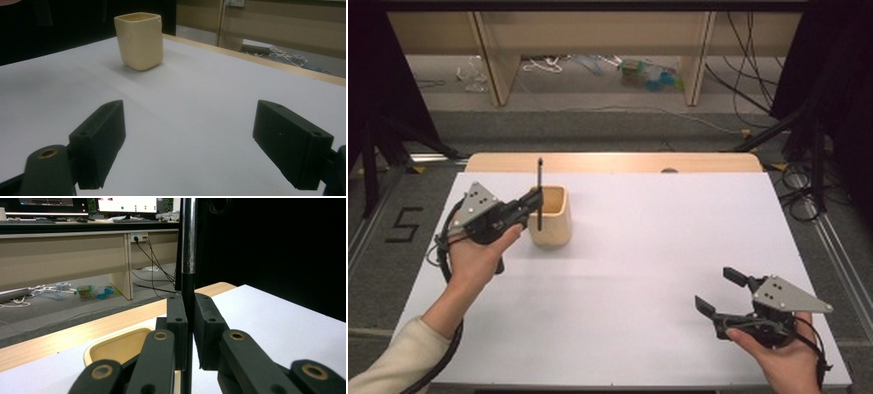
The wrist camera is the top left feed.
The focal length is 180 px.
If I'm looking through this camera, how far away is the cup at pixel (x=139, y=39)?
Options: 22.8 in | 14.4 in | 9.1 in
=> 14.4 in
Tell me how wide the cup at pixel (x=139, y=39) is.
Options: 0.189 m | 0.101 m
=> 0.101 m
